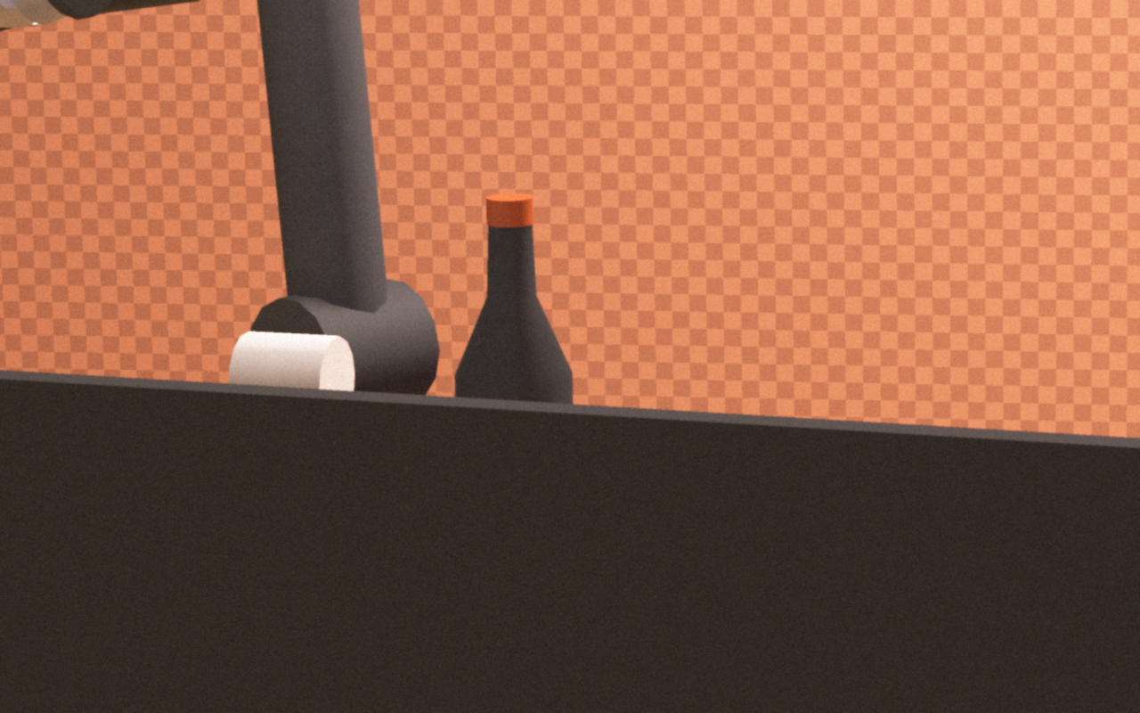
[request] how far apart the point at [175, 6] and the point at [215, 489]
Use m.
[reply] 2.97 metres
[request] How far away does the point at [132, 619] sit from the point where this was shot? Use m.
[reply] 2.25 metres
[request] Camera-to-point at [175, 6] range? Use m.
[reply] 5.15 metres
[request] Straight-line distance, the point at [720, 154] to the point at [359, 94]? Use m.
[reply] 2.04 metres
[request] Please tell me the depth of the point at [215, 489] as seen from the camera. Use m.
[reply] 2.22 metres
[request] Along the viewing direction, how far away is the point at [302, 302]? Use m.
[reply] 3.04 metres
